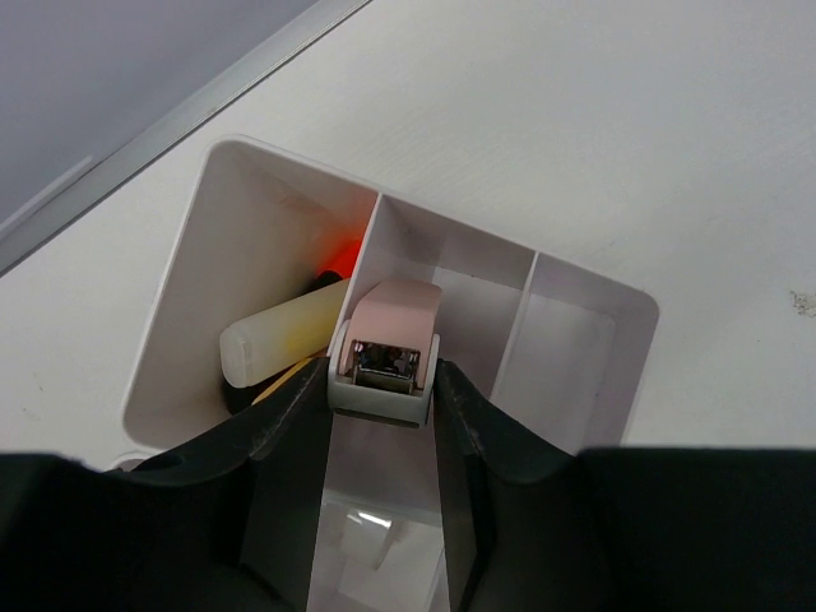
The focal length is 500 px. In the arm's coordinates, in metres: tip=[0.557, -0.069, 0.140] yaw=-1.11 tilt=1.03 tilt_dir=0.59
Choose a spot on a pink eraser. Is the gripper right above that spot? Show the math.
Pink eraser: at (385, 334)
Where the gripper would land: (384, 370)
Offset right in the picture ~ 0.003 m
Offset up in the picture ~ 0.011 m
Picture right, in the arm's axes = (cos(yaw), sin(yaw)) = (cos(-1.11), sin(-1.11)) = (0.445, -0.896)
Picture up, in the arm's axes = (-sin(yaw), cos(yaw)) = (0.896, 0.445)
Move = offset right * picture right + offset up * picture up = 0.003 * (0.445, -0.896) + 0.011 * (0.896, 0.445) = (0.011, 0.002) m
Target = tip + move = (0.557, -0.069) + (0.011, 0.002) = (0.568, -0.067) m
Distance to move = sqrt(0.011**2 + 0.002**2) = 0.011 m
Lined up (within 0.02 m)? 0.011 < 0.02, so yes
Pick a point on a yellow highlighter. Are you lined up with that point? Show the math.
Yellow highlighter: at (287, 334)
Where the gripper would land: (384, 370)
Offset right in the picture ~ -0.038 m
Offset up in the picture ~ 0.013 m
Picture right, in the arm's axes = (cos(yaw), sin(yaw)) = (cos(-1.11), sin(-1.11)) = (0.445, -0.896)
Picture up, in the arm's axes = (-sin(yaw), cos(yaw)) = (0.896, 0.445)
Move = offset right * picture right + offset up * picture up = -0.038 * (0.445, -0.896) + 0.013 * (0.896, 0.445) = (-0.005, 0.040) m
Target = tip + move = (0.557, -0.069) + (-0.005, 0.040) = (0.552, -0.029) m
Distance to move = sqrt((-0.005)**2 + 0.040**2) = 0.040 m
Lined up (within 0.02 m)? 0.040 >= 0.02, so no
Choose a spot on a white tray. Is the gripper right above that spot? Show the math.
White tray: at (585, 334)
Where the gripper would land: (384, 370)
Offset right in the picture ~ 0.072 m
Offset up in the picture ~ 0.020 m
Picture right, in the arm's axes = (cos(yaw), sin(yaw)) = (cos(-1.11), sin(-1.11)) = (0.445, -0.896)
Picture up, in the arm's axes = (-sin(yaw), cos(yaw)) = (0.896, 0.445)
Move = offset right * picture right + offset up * picture up = 0.072 * (0.445, -0.896) + 0.020 * (0.896, 0.445) = (0.050, -0.056) m
Target = tip + move = (0.557, -0.069) + (0.050, -0.056) = (0.607, -0.125) m
Distance to move = sqrt(0.050**2 + (-0.056)**2) = 0.075 m
Lined up (within 0.02 m)? 0.075 >= 0.02, so no
